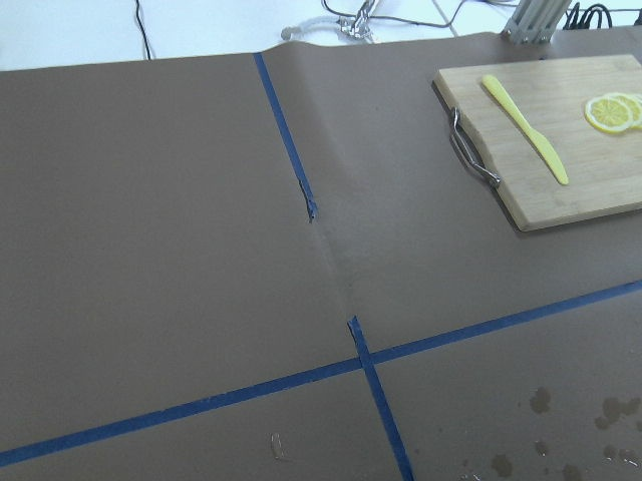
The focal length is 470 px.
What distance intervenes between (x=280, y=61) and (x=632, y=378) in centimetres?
50.9

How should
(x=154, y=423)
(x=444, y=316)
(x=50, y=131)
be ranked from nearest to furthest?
(x=154, y=423) → (x=444, y=316) → (x=50, y=131)

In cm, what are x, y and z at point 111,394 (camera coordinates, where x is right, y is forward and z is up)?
(-16.2, 36.1, -11.7)

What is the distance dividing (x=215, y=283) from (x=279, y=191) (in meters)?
0.119

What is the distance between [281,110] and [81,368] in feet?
1.096

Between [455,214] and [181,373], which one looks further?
[455,214]

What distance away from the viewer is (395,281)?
44.8 centimetres

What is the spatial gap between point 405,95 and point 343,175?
15.8cm

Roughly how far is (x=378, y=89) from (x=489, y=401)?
0.378 meters

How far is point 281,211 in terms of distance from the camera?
0.468m

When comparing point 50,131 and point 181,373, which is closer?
point 181,373

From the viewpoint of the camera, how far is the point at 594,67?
646 mm

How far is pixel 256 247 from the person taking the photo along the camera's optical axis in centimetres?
44.3

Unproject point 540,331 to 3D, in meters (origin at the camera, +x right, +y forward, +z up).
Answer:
(0.209, 0.446, -0.084)

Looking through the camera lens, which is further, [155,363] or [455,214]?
[455,214]

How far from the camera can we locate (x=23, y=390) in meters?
0.352

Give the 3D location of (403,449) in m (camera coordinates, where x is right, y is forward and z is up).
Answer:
(0.066, 0.373, -0.165)

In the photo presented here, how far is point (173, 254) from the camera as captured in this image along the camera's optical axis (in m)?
0.427

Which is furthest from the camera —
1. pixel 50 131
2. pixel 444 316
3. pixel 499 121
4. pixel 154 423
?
pixel 499 121

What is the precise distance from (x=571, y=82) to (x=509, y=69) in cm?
8.8

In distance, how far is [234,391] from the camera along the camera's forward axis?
0.376 metres

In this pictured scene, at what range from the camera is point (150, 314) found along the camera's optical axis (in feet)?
1.300

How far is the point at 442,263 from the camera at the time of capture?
467 millimetres
